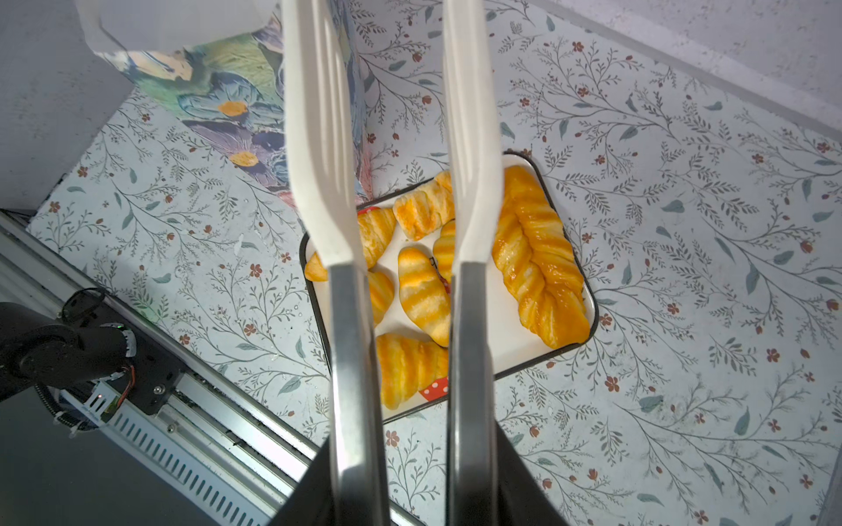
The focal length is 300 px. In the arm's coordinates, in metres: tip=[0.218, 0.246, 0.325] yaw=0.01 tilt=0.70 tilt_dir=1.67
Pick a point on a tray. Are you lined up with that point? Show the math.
Tray: at (588, 290)
Where the gripper would land if lowered straight down: (433, 354)
Offset right in the picture ≈ 0.203 m
Offset up in the picture ≈ 0.072 m
Picture right, in the arm's axes = (cos(yaw), sin(yaw)) = (cos(0.01), sin(0.01)) = (1.000, 0.010)
Picture up, in the arm's axes = (-sin(yaw), cos(yaw)) = (-0.010, 1.000)
Move = offset right * picture right + offset up * picture up = 0.203 * (1.000, 0.010) + 0.072 * (-0.010, 1.000) = (0.202, 0.074) m
Goal = tip + move = (0.218, 0.246) + (0.202, 0.074) = (0.420, 0.320) m
Distance to move = sqrt(0.202^2 + 0.074^2) = 0.215 m
Lined up (within 0.02 m)? 0.215 >= 0.02, so no
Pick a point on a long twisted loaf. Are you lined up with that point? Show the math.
Long twisted loaf: at (536, 258)
Where the gripper would land if lowered straight down: (433, 354)
Offset right in the picture ≈ 0.136 m
Offset up in the picture ≈ 0.111 m
Picture right, in the arm's axes = (cos(yaw), sin(yaw)) = (cos(0.01), sin(0.01)) = (1.000, 0.010)
Picture up, in the arm's axes = (-sin(yaw), cos(yaw)) = (-0.010, 1.000)
Move = offset right * picture right + offset up * picture up = 0.136 * (1.000, 0.010) + 0.111 * (-0.010, 1.000) = (0.135, 0.112) m
Goal = tip + move = (0.218, 0.246) + (0.135, 0.112) = (0.353, 0.358) m
Distance to move = sqrt(0.135^2 + 0.112^2) = 0.175 m
Lined up (within 0.02 m)? 0.175 >= 0.02, so no
